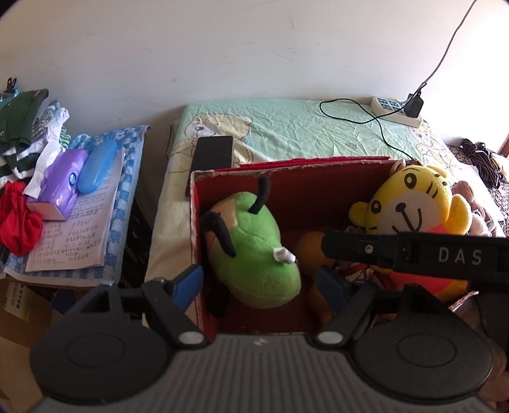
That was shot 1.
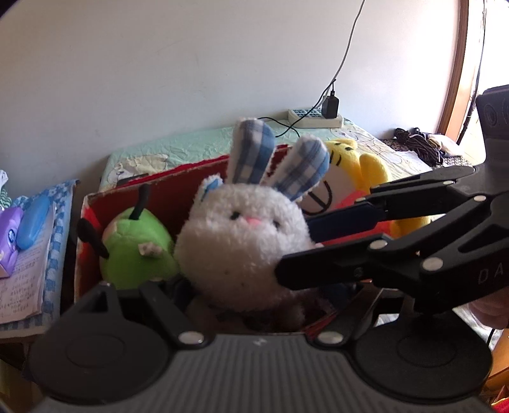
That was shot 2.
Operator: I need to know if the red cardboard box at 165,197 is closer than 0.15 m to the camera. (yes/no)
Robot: no
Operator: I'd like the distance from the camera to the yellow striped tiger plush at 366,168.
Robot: 0.208 m
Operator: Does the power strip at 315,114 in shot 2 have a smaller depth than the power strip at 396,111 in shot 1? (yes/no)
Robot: no
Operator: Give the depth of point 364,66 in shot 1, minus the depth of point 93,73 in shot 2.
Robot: 0.142 m
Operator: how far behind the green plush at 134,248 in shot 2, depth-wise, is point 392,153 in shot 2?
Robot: 0.442 m
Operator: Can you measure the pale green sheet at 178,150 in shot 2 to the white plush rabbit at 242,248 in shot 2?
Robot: 0.511 m
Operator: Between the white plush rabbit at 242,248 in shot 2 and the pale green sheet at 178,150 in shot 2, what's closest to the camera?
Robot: the white plush rabbit
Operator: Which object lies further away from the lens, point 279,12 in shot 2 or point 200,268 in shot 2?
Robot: point 279,12 in shot 2
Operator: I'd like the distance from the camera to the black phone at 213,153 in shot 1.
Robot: 0.425 m
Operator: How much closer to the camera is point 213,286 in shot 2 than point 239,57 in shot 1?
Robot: 0.391 m
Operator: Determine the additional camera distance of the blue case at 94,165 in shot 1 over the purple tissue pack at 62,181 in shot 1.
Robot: 0.065 m
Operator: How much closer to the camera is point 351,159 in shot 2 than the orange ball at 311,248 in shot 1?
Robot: 0.048 m
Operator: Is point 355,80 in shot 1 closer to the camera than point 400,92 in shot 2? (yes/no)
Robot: yes
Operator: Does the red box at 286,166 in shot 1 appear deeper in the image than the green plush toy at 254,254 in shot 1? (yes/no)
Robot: yes
